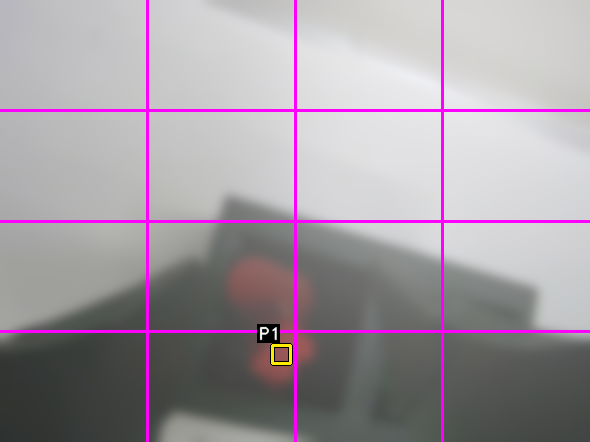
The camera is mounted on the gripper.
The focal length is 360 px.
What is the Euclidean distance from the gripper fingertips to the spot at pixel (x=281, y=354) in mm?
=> 64 millimetres
